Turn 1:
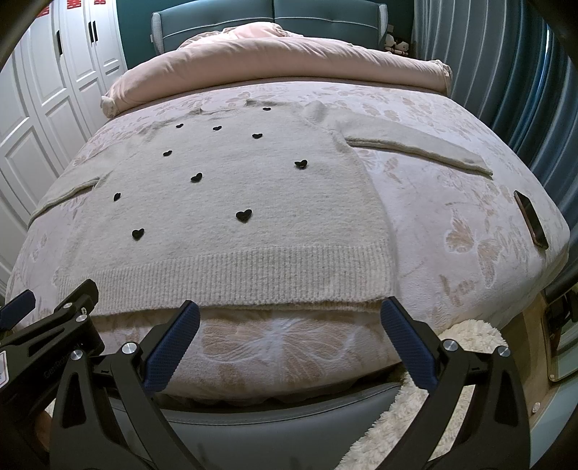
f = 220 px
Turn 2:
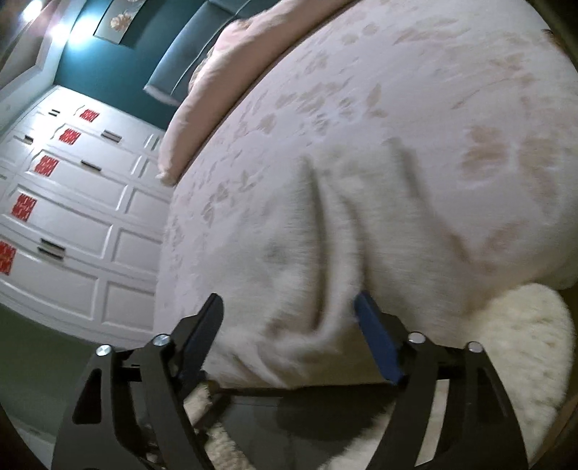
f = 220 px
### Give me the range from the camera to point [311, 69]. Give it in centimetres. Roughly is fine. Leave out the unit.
39

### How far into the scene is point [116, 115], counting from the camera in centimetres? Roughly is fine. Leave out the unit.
142

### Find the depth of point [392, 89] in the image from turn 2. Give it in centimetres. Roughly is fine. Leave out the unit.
21

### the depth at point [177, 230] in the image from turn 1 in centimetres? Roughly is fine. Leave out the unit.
25

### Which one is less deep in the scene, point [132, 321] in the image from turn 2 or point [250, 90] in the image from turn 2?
point [250, 90] in the image from turn 2

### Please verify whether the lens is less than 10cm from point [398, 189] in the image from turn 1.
No.

